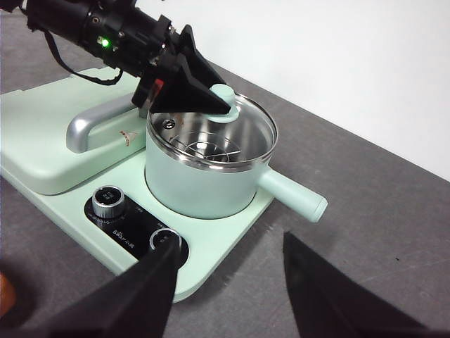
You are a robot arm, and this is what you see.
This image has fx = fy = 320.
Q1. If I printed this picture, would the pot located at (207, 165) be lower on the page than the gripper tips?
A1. No.

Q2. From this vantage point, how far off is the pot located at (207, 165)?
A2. From where the picture was taken, the pot located at (207, 165) is about 32.5 cm away.

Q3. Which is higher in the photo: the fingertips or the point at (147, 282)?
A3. In the photo, the fingertips appear higher than the point at (147, 282).

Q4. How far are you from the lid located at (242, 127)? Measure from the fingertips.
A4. Measured at the fingertips, my distance to the lid located at (242, 127) is 31.5 cm.

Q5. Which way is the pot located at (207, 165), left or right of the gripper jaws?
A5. Measured against the claw, the pot located at (207, 165) lies left.

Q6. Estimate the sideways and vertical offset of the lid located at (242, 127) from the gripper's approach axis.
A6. To line the gripper up with the lid located at (242, 127) in its own frame, it should move 1.6 cm to the right and 3.1 cm down.

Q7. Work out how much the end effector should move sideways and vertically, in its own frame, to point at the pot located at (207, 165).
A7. The alignment correction needed for the pot located at (207, 165) in the gripper frame is 2.5 cm to the left and 4.3 cm down.

